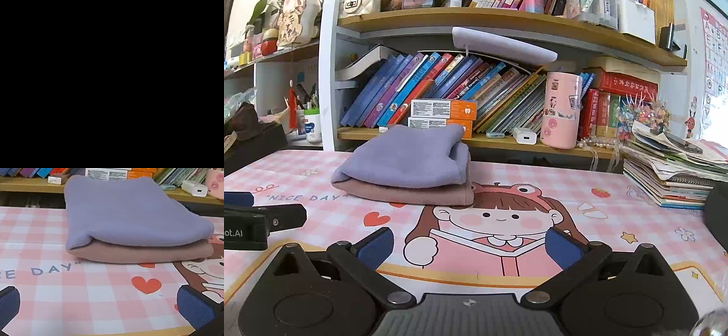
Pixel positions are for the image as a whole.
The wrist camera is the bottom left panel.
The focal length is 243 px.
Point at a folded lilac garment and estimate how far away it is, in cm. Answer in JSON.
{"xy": [131, 215], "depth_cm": 31.3}
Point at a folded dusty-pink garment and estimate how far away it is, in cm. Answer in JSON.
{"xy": [142, 252], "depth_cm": 30.2}
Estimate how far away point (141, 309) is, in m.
0.228
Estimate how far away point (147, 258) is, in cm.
30.7
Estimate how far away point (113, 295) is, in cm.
24.6
